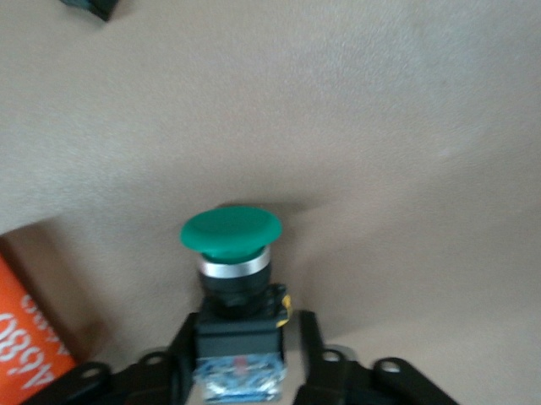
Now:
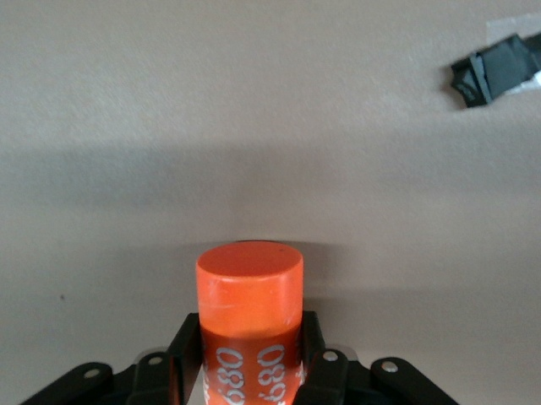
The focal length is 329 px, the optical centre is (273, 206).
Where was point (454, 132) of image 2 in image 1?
[107, 54]
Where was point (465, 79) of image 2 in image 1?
out of view
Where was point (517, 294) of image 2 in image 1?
[271, 197]
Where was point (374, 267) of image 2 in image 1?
[116, 229]
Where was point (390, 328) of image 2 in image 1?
[169, 284]
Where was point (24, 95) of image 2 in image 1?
out of view
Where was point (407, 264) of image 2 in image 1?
[144, 212]
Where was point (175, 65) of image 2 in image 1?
out of view
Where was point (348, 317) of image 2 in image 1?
[123, 290]
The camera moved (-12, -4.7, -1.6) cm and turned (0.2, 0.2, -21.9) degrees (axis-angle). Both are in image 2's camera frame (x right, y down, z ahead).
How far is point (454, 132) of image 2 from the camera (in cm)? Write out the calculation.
In image 1: (107, 54)
Lens distortion: small
Without the rotation = (107, 54) rotated by (-0.2, -0.2, 21.9) degrees = (174, 4)
Disparity in x = 174 - 454 = -280 px
Pixels from centre = 174 - 273 = -99 px
Depth = (focal length · move right - pixels from centre · move ahead) / disparity = (329 · (-12) - (-99) · (-1.6)) / (-280) = (-3948 - 158.4) / (-280) = -4106.4 / (-280) = 14.7 cm
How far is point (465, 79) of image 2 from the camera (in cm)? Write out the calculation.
In image 1: out of view, so can't triangulate
Depth ≈ 13.2 cm
